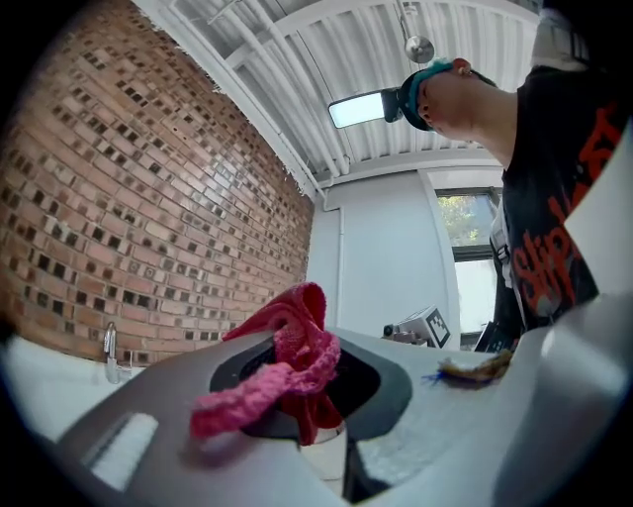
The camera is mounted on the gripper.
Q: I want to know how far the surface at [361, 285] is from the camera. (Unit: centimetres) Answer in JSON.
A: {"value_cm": 126.3}
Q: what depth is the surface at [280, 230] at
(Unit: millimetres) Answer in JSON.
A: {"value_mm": 1233}
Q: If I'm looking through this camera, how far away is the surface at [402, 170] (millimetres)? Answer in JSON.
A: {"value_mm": 1436}
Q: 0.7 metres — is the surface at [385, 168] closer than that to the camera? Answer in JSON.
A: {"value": false}
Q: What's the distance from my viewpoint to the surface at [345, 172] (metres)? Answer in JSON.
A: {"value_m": 1.546}
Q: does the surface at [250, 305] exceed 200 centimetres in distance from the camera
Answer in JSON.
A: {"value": false}
